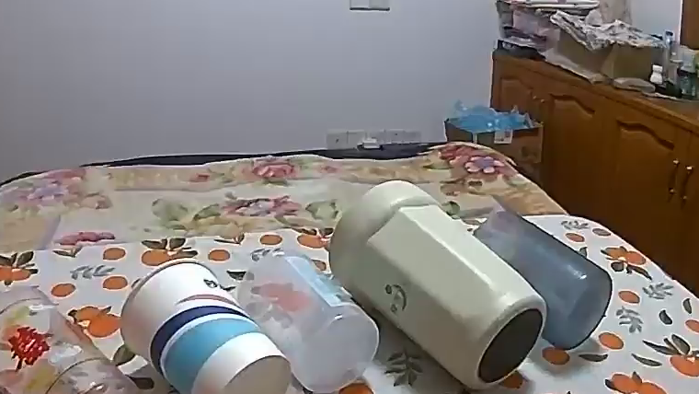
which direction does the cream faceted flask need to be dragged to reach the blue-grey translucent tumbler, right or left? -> right
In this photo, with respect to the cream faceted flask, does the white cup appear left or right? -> left
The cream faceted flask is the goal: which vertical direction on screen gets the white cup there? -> up
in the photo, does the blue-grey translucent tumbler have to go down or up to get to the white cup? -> down
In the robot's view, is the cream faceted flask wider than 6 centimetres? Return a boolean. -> true
